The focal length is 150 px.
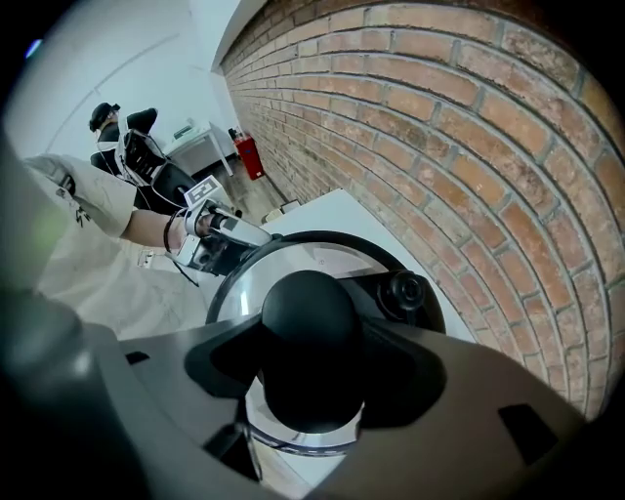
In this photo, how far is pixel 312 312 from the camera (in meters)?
0.091

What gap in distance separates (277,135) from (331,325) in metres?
1.023

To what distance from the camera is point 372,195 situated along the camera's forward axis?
0.418 metres

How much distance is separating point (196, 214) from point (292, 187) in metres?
0.957

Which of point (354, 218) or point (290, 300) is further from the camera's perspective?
point (354, 218)

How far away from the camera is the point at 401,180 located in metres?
0.303

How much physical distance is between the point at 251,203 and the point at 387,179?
150.9 cm

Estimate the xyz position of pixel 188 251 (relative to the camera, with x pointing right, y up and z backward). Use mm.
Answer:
(-181, -8, -178)

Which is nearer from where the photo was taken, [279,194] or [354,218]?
[354,218]

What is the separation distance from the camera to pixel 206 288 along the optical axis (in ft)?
1.201

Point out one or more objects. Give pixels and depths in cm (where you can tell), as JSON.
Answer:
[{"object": "round black knob", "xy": [311, 317], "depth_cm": 8.9}, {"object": "smaller black valve", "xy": [402, 292]}]

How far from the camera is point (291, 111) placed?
515mm

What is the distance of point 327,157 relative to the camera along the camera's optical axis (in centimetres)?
50.4

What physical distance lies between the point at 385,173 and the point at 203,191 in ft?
1.309

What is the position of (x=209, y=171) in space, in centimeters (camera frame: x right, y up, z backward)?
(-177.7, 127.6, -206.1)

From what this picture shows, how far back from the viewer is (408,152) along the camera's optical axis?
249mm

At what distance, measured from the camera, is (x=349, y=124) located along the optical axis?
0.335m

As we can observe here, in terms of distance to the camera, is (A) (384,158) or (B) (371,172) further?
(B) (371,172)
